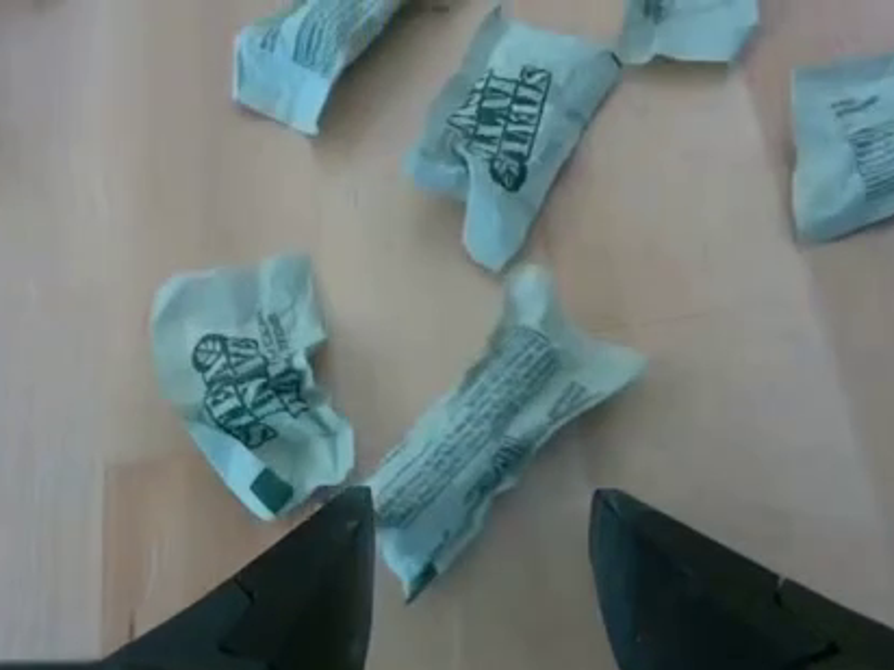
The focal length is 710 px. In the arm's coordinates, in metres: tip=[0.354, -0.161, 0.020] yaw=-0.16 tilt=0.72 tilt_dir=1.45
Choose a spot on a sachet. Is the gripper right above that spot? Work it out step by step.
Sachet: at (495, 419)
Going straight down, the gripper lands at: (484, 528)
Gap right in the picture ≈ 0.002 m
Gap up in the picture ≈ 0.017 m
Picture right, in the arm's axes = (cos(yaw), sin(yaw)) = (cos(-0.16), sin(-0.16)) = (0.987, -0.159)
Picture up, in the arm's axes = (-sin(yaw), cos(yaw)) = (0.159, 0.987)
Move = gap right × picture right + gap up × picture up = 0.002 × (0.987, -0.159) + 0.017 × (0.159, 0.987) = (0.005, 0.016) m
New position = tip + move = (0.354, -0.161) + (0.005, 0.016) = (0.359, -0.145) m
Distance to move = √(0.005² + 0.016²) = 0.017 m
Lined up (within 0.02 m)? 0.017 < 0.02, so yes
